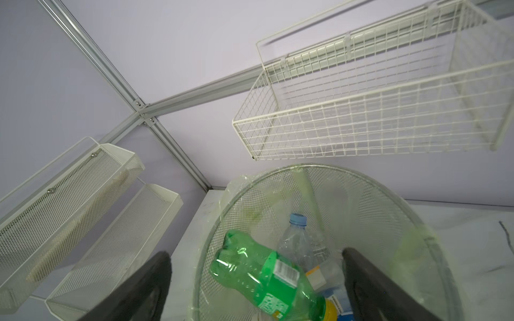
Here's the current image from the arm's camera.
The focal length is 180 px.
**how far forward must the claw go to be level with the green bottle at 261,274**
86mm

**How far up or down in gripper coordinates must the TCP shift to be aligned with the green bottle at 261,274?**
down 149mm

